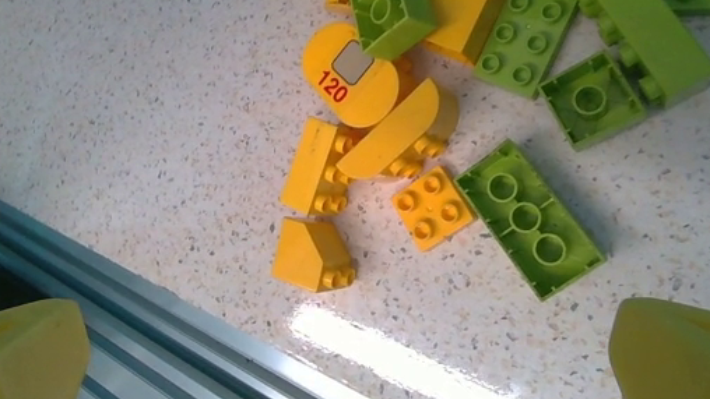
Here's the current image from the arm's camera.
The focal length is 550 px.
TCP lateral offset to the orange wedge	1.7 cm to the left
the small orange square camera range	26.6 cm
gripper tip distance to the flat green brick	16.5 cm
the small orange square sideways correction	4.5 cm to the right
tool tip to the orange wedge along axis	14.4 cm
